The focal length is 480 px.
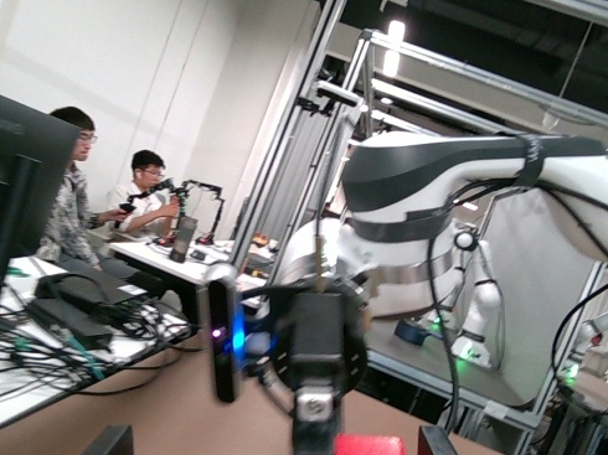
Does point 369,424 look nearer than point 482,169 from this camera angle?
No

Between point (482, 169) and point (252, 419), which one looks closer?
point (482, 169)

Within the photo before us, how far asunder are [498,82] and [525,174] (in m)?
1.542

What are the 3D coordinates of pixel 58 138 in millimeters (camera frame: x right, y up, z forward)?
(-518, 188, 1026)

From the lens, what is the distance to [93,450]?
0.127 meters

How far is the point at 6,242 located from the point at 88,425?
38.4 cm

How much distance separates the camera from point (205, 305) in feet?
1.318

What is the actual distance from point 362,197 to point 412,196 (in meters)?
0.053

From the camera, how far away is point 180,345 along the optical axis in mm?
1164

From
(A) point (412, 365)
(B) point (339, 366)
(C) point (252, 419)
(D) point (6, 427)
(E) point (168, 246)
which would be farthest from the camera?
(E) point (168, 246)

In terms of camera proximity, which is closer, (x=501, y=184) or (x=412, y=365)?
(x=501, y=184)

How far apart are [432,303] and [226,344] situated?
0.276 meters

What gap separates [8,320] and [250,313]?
28.62 inches

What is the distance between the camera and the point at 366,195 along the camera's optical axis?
524 mm

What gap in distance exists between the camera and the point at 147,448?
701 mm

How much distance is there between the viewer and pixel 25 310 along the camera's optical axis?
99.0 centimetres

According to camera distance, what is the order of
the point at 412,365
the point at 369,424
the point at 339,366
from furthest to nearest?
the point at 412,365, the point at 369,424, the point at 339,366

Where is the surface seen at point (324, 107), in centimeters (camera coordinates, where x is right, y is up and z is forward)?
(5.6, 32.4, 131.8)

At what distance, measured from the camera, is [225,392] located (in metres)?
0.401

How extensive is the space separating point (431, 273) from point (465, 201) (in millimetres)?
94

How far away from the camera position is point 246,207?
1386 millimetres

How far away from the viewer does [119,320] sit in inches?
43.77

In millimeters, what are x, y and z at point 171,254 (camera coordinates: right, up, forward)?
(-616, -129, 2244)
